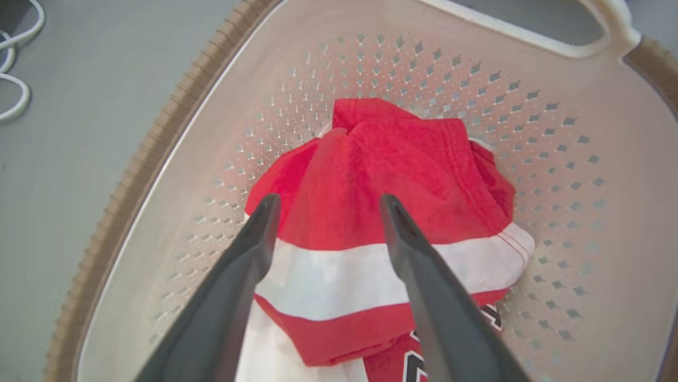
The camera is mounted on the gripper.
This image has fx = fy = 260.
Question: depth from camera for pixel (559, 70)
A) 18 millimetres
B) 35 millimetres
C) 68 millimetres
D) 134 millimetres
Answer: D

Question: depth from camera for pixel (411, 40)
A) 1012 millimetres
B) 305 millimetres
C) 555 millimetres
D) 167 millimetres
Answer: D

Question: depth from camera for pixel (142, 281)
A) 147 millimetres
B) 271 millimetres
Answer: A

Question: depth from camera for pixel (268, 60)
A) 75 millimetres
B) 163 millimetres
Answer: B

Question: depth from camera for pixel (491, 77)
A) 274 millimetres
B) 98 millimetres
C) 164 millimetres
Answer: C

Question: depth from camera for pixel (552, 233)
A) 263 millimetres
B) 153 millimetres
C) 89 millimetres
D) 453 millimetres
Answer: B

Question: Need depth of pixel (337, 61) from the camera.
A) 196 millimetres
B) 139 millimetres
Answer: A

